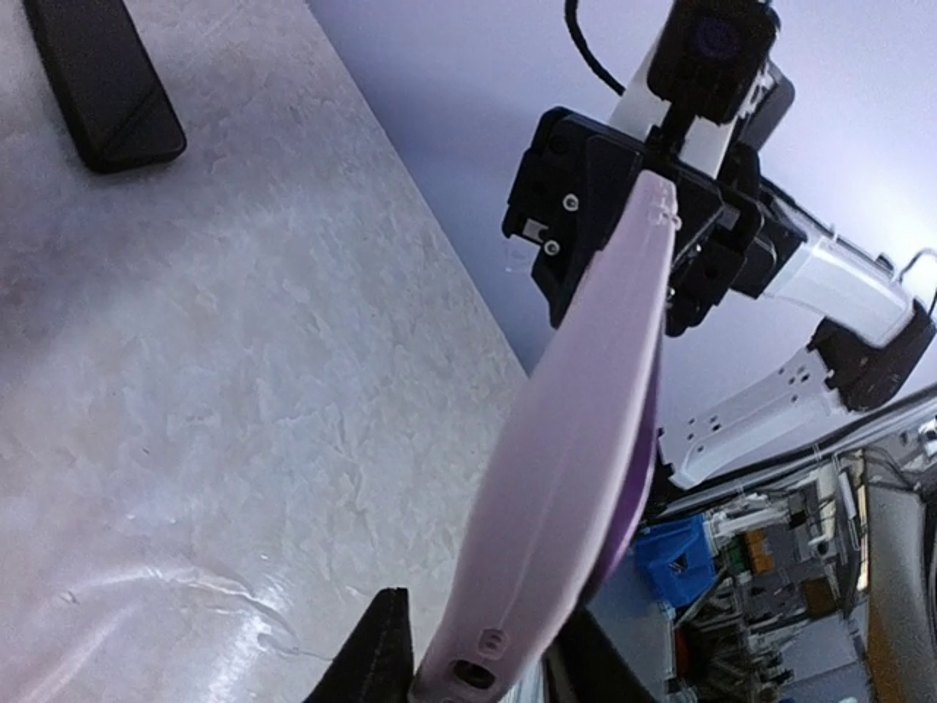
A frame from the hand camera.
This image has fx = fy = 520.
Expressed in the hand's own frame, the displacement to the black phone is 193 mm left, 109 mm up and 192 mm forward.
